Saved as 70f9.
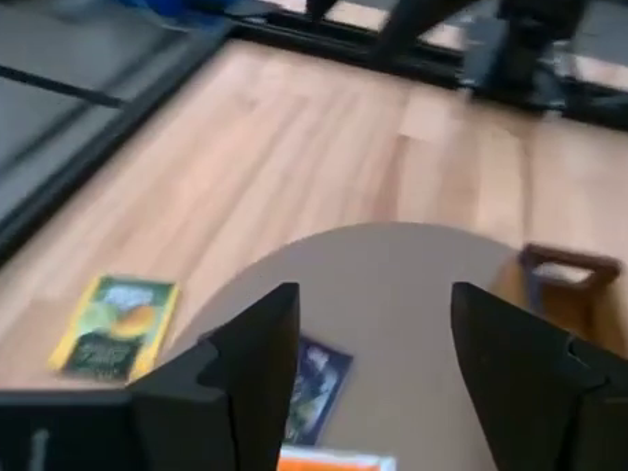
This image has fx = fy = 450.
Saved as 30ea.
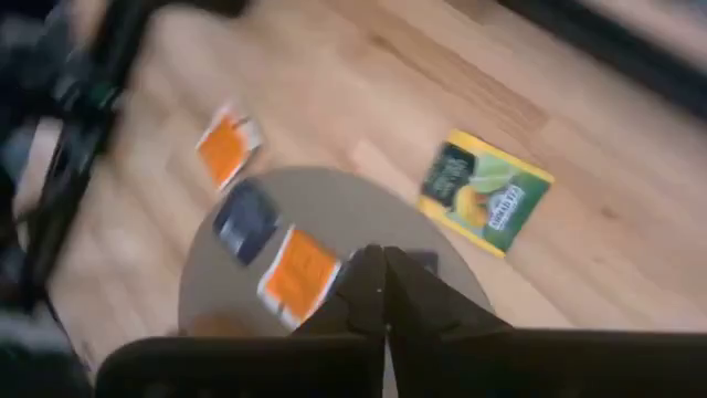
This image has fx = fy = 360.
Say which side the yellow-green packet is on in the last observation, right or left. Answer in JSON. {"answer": "right"}
